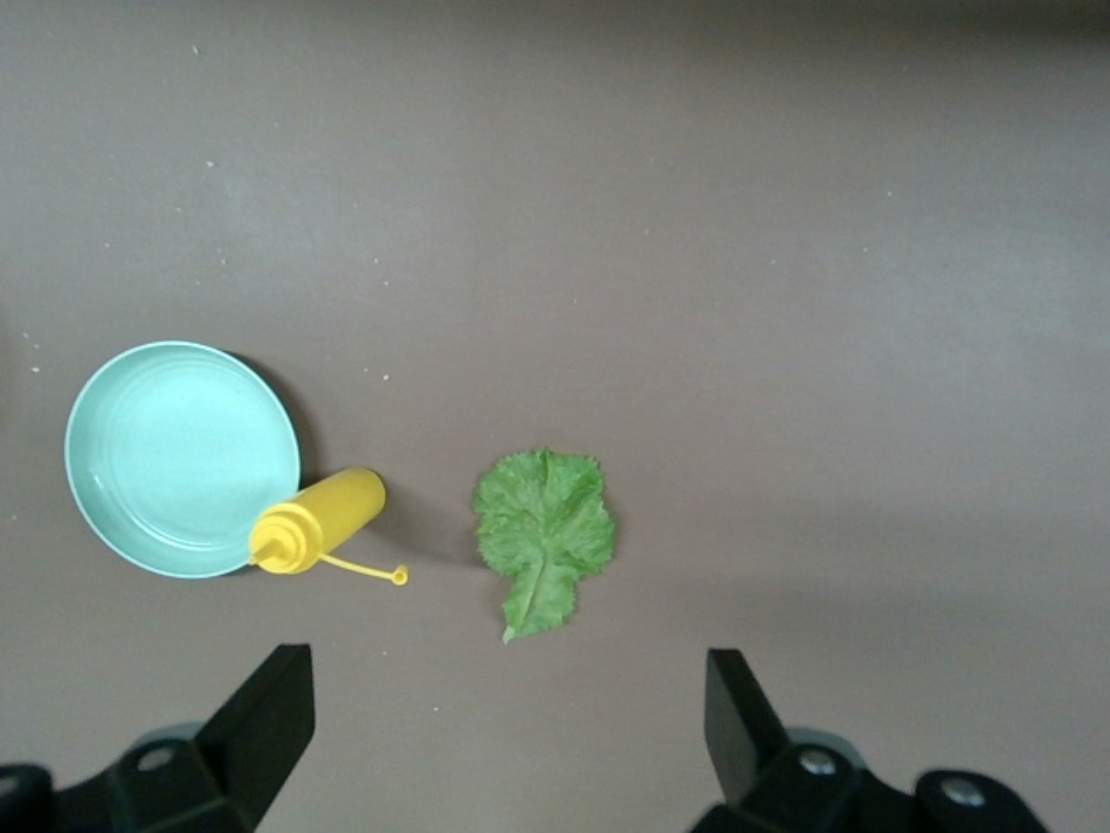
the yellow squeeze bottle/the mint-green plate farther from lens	the mint-green plate
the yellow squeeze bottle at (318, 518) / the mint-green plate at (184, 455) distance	20.6 centimeters
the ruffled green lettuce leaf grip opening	11.0 centimeters
